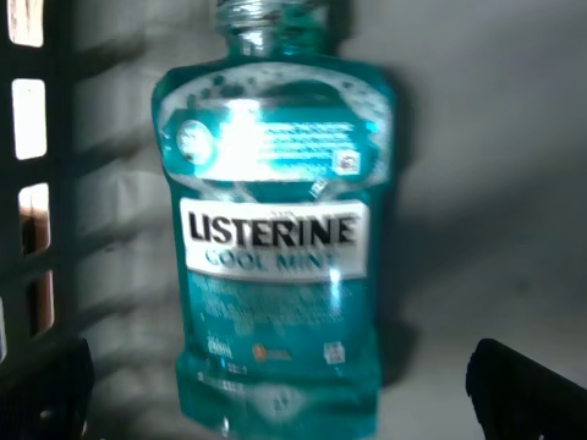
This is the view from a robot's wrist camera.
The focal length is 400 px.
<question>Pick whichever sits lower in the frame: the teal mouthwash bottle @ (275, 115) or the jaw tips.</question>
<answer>In the frame, the jaw tips appear lower than the teal mouthwash bottle @ (275, 115).</answer>
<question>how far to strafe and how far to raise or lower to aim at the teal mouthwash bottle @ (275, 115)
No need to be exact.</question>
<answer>Adjust 0.00 m right and 0.05 m up.</answer>
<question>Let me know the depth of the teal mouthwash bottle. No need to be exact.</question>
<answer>Somewhere near 0.11 m.</answer>
